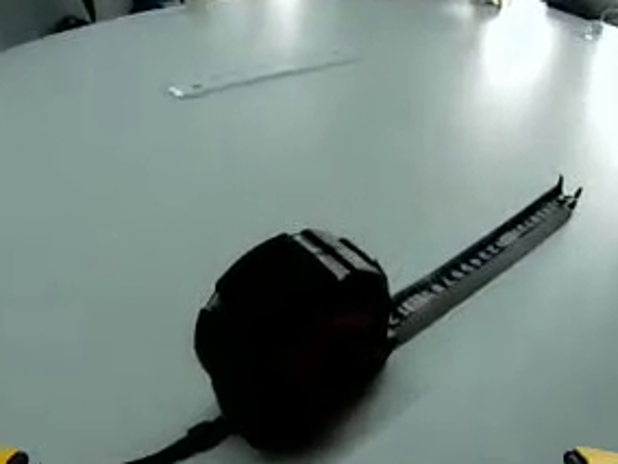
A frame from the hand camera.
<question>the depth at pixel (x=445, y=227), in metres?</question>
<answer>0.347 m</answer>
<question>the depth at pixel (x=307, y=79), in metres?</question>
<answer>0.600 m</answer>
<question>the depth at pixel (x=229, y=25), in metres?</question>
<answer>0.840 m</answer>
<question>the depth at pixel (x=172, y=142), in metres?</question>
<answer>0.444 m</answer>
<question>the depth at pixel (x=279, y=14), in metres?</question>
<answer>0.918 m</answer>
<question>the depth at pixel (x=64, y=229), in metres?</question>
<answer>0.327 m</answer>
